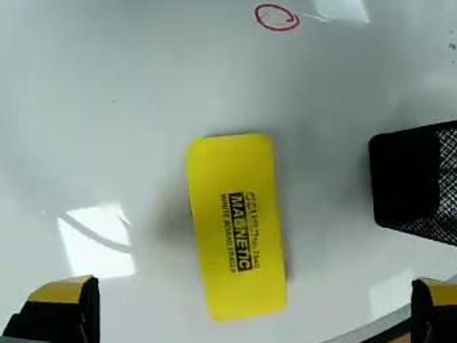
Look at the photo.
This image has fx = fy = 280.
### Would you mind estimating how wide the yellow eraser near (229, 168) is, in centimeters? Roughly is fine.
~5 centimeters

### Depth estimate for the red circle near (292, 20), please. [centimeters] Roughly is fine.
~19 centimeters

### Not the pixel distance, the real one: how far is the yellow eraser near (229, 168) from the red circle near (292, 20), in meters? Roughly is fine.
~0.13 meters

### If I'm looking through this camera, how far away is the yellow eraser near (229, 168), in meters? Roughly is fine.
~0.15 meters

